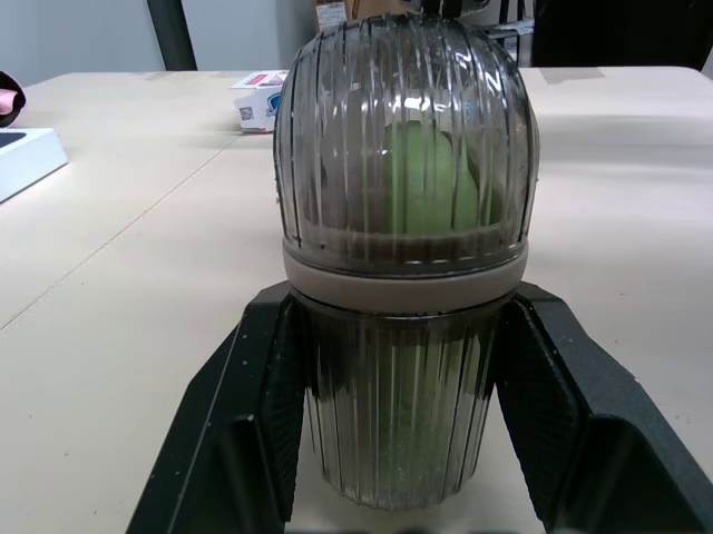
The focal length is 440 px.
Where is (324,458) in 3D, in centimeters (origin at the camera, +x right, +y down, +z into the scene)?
(-0.7, 4.2, 9.4)

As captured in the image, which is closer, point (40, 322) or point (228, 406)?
point (228, 406)

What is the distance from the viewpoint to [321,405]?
8.5cm

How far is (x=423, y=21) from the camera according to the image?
69 mm

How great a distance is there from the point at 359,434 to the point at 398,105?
58 mm

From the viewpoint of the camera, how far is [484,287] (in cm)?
6.7

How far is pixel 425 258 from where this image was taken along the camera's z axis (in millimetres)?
63

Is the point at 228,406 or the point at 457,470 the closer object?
the point at 228,406

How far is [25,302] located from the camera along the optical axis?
18.8cm

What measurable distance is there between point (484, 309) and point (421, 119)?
0.101 ft

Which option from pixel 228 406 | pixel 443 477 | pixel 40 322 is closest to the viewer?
pixel 228 406

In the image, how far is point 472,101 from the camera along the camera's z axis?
0.063 m

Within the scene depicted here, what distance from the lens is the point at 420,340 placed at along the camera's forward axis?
6.9 centimetres

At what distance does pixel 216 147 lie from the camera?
33.2 centimetres

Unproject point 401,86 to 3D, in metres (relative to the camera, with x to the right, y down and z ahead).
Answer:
(0.006, -0.026, 0.063)

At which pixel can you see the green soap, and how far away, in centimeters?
[429, 178], 6.1 centimeters

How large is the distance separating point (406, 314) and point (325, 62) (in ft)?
0.132

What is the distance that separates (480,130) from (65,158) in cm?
36.3
